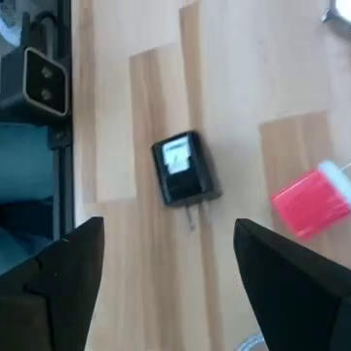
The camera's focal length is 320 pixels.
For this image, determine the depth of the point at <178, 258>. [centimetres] approximately 21 centimetres
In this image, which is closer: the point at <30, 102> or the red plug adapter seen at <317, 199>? the red plug adapter seen at <317, 199>
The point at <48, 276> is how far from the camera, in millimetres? approximately 63 millimetres
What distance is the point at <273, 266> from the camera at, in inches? approximately 3 inches
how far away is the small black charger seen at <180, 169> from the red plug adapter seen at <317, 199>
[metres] approximately 0.07 metres
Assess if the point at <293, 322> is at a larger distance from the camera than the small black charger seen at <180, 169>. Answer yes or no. no
